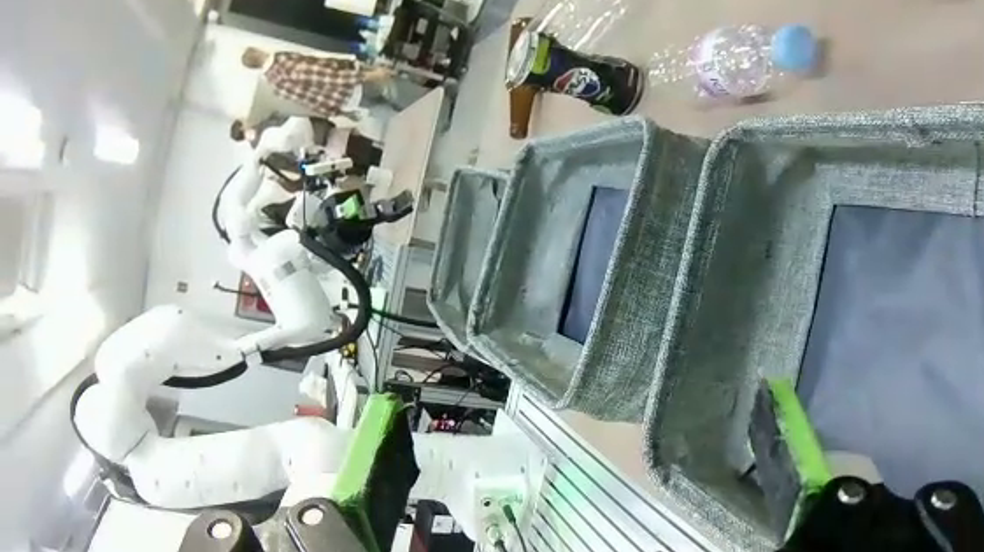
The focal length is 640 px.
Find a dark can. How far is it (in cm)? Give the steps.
Position in the image: (606, 83)
Edges: (511, 57), (642, 89)
Size in pixels = √((642 - 511)² + (89 - 57)²) = 135 px
True size ≈ 14.0 cm
Depth = focal length × true size / size in pixels = 640 × 14.0 / 135 = 66.4 cm
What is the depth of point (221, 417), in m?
4.52
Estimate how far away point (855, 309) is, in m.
0.34
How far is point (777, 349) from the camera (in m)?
0.39
